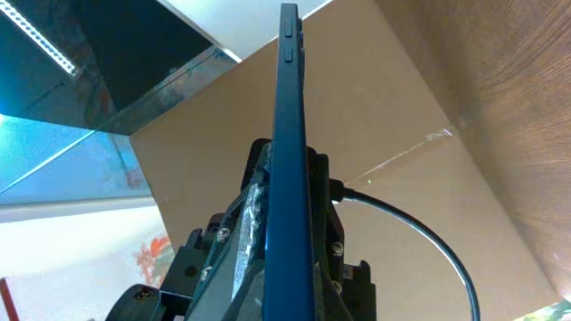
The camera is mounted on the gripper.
Between the spot at pixel (530, 301) and the spot at pixel (465, 66), which is nearer the lens?
[A] the spot at pixel (530, 301)
[B] the spot at pixel (465, 66)
[B]

Straight-line distance, the spot at pixel (530, 301) to the spot at pixel (10, 74)?
[A] 46.8 inches
[B] 26.3 inches
[A]

Tell me the distance from the camera to the spot at pixel (76, 305).
[A] 96.0 inches
[B] 66.5 inches
[C] 138.5 inches
[B]

quick q: the spot at pixel (516, 77) under 8.9 inches from the cam?
[A] Yes
[B] No
[B]

Between the spot at pixel (565, 59) and the spot at pixel (265, 69), which is at greater depth?
[A] the spot at pixel (265, 69)
[B] the spot at pixel (565, 59)
[A]

